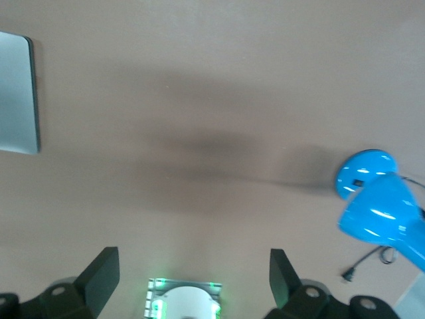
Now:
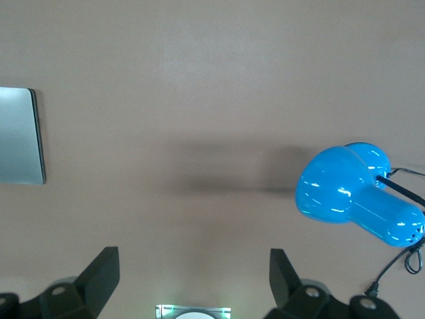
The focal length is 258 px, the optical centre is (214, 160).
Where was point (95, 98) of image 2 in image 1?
[111, 63]
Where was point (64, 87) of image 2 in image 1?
[72, 43]
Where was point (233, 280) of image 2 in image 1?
[229, 260]
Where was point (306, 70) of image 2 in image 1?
[347, 71]
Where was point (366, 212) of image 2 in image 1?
[411, 244]
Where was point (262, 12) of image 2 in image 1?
out of view
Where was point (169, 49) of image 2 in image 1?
[209, 20]
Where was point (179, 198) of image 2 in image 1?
[191, 182]
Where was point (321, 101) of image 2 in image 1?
[353, 105]
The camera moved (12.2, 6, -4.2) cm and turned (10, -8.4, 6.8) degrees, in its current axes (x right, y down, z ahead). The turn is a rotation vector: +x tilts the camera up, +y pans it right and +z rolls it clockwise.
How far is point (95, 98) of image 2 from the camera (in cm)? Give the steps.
In image 1: (111, 63)
Lens distortion: small
Without the rotation = (111, 63) rotated by (-10, 8.4, -6.8) degrees = (149, 124)
Shift in x = 149 - 95 = 54 px
Pixels from centre = 149 - 214 = -65 px
Depth = (focal length × move right - pixels from centre × move ahead) / shift = (258 × 12.2 - (-65) × (-4.2)) / 54 = (3147.6 - 273) / 54 = 2874.6 / 54 = 53.2 cm
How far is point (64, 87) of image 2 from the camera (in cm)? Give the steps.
In image 1: (72, 43)
Lens distortion: small
Without the rotation = (72, 43) rotated by (-10, 8.4, -6.8) degrees = (115, 113)
Shift in x = 115 - 64 = 51 px
Pixels from centre = 115 - 214 = -99 px
Depth = (focal length × move right - pixels from centre × move ahead) / shift = (258 × 12.2 - (-99) × (-4.2)) / 51 = (3147.6 - 415.8) / 51 = 2731.8 / 51 = 53.6 cm
